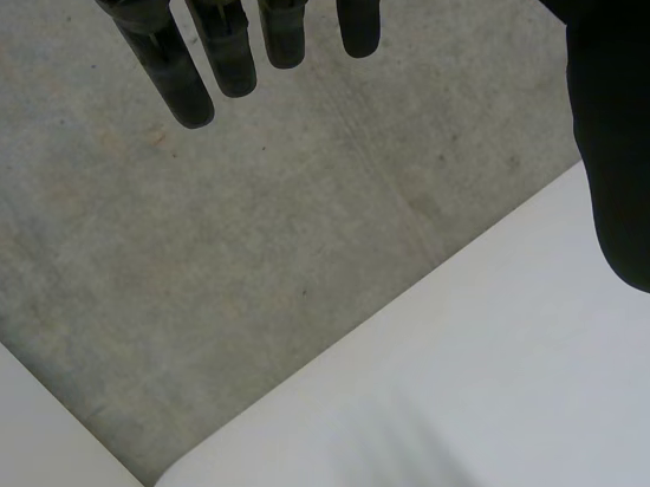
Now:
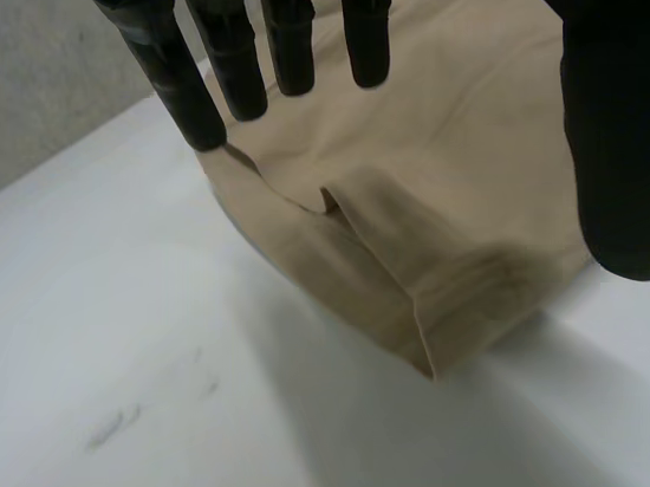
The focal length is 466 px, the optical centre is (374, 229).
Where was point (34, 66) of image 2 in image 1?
[268, 318]
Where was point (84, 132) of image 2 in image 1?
[297, 368]
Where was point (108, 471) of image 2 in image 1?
out of view
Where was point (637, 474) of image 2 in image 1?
out of view
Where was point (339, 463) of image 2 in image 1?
out of view
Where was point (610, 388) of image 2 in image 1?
out of view
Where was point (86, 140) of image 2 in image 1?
[302, 378]
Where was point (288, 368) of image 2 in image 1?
out of view
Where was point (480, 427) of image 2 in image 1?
out of view
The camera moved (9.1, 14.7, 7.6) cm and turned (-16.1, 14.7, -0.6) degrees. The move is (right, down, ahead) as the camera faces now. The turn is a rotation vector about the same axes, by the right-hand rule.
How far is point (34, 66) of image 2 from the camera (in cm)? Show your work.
In image 1: (268, 318)
Lens distortion: small
With the camera's turn undone = (268, 318) rotated by (16.1, -14.7, 0.6) degrees = (133, 185)
Disparity in y = 185 − 66 = 119 px
Pixels from centre = 185 − 229 = -44 px
Depth = (focal length × move down − pixels from centre × move ahead) / disparity = (466 × 14.7 − (-44) × 7.6) / 119 = (6850.2 − (-334.4)) / 119 = 7184.6 / 119 = 60.4 cm
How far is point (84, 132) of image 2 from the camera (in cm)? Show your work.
In image 1: (297, 368)
Lens distortion: small
With the camera's turn undone = (297, 368) rotated by (16.1, -14.7, 0.6) degrees = (171, 236)
Disparity in y = 236 − 132 = 104 px
Pixels from centre = 236 − 229 = 7 px
Depth = (focal length × move down − pixels from centre × move ahead) / disparity = (466 × 14.7 − 7 × 7.6) / 104 = (6850.2 − 53.2) / 104 = 6797 / 104 = 65.4 cm
